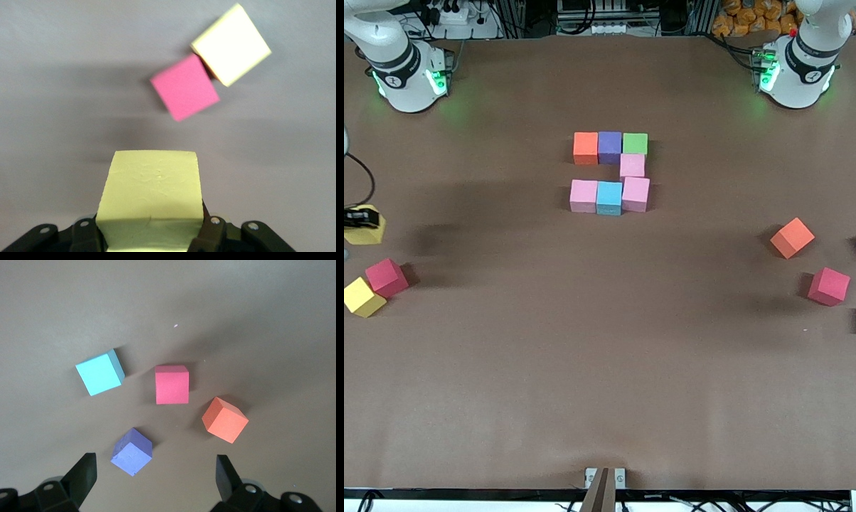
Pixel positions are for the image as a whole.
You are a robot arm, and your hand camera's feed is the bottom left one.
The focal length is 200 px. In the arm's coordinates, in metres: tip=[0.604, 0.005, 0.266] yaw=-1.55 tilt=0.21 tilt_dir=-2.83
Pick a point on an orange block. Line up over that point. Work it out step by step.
Orange block: pixel (225, 419)
Spot straight below the gripper: (156, 389)
Gap right in the image ~ 0.131 m
Gap up in the image ~ -0.069 m
Image right, in the arm's axes = (cos(yaw), sin(yaw)) = (cos(-1.55), sin(-1.55)) = (0.021, -1.000)
Image up, in the arm's axes = (-sin(yaw), cos(yaw)) = (1.000, 0.021)
Move = gap right * image right + gap up * image up = 0.131 * (0.021, -1.000) + (-0.069) * (1.000, 0.021) = (-0.066, -0.132) m
New position = tip + move = (0.604, 0.005) + (-0.066, -0.132) = (0.538, -0.127) m
Distance to move = sqrt((-0.066)**2 + (-0.132)**2) = 0.148 m
Lined up before moving (within 0.02 m)? 0.148 >= 0.02, so no
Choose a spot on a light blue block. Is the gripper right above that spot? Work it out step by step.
Light blue block: pixel (98, 372)
Spot straight below the gripper: (156, 389)
Gap right in the image ~ -0.096 m
Gap up in the image ~ 0.037 m
Image right, in the arm's axes = (cos(yaw), sin(yaw)) = (cos(-1.55), sin(-1.55)) = (0.021, -1.000)
Image up, in the arm's axes = (-sin(yaw), cos(yaw)) = (1.000, 0.021)
Move = gap right * image right + gap up * image up = -0.096 * (0.021, -1.000) + 0.037 * (1.000, 0.021) = (0.035, 0.097) m
New position = tip + move = (0.604, 0.005) + (0.035, 0.097) = (0.639, 0.102) m
Distance to move = sqrt(0.035**2 + 0.097**2) = 0.103 m
Lined up (within 0.02 m)? 0.103 >= 0.02, so no
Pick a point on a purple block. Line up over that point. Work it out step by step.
Purple block: pixel (132, 451)
Spot straight below the gripper: (156, 389)
Gap right in the image ~ -0.054 m
Gap up in the image ~ -0.130 m
Image right, in the arm's axes = (cos(yaw), sin(yaw)) = (cos(-1.55), sin(-1.55)) = (0.021, -1.000)
Image up, in the arm's axes = (-sin(yaw), cos(yaw)) = (1.000, 0.021)
Move = gap right * image right + gap up * image up = -0.054 * (0.021, -1.000) + (-0.130) * (1.000, 0.021) = (-0.131, 0.051) m
New position = tip + move = (0.604, 0.005) + (-0.131, 0.051) = (0.473, 0.056) m
Distance to move = sqrt((-0.131)**2 + 0.051**2) = 0.141 m
Lined up before moving (within 0.02 m)? 0.141 >= 0.02, so no
